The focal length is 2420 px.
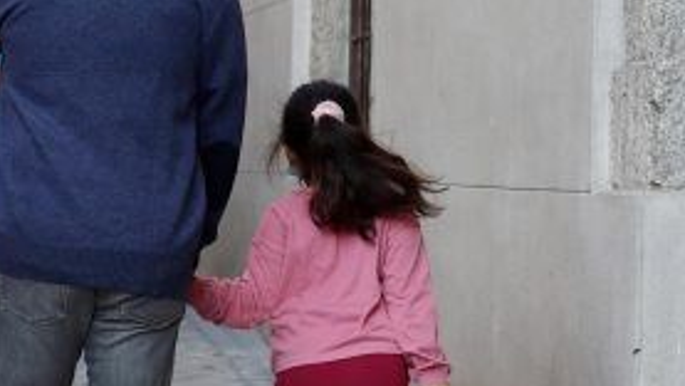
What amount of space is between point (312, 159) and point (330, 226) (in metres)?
0.16

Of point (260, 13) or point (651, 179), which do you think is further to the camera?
point (260, 13)

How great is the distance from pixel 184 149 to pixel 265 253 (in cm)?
50

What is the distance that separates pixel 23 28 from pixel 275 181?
637 centimetres

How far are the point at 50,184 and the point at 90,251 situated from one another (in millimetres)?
167

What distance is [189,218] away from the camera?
5.22 m

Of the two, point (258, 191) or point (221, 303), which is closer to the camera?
point (221, 303)

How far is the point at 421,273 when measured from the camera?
18.3 feet

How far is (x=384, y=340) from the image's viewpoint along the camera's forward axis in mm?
5515

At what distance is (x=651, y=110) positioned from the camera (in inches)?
228

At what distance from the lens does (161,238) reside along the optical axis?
5.16 metres

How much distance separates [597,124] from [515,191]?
30.1 inches

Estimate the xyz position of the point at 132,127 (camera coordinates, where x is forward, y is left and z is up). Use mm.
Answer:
(5137, 447, 140)

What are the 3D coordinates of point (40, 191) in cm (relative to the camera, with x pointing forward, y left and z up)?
(515, 65, 0)

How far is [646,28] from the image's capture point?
585 centimetres

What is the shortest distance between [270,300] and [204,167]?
44 centimetres

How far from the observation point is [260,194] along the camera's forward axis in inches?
475

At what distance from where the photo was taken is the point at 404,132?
8223mm

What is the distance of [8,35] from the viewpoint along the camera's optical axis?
521cm

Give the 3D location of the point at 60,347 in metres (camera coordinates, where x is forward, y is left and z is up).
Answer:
(5.21, 0.61, -0.33)
